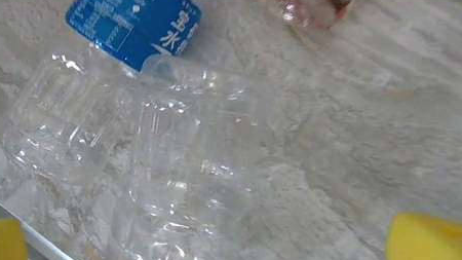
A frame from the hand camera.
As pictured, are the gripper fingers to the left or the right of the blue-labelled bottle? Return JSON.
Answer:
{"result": "right"}
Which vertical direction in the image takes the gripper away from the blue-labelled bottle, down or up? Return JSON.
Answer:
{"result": "down"}
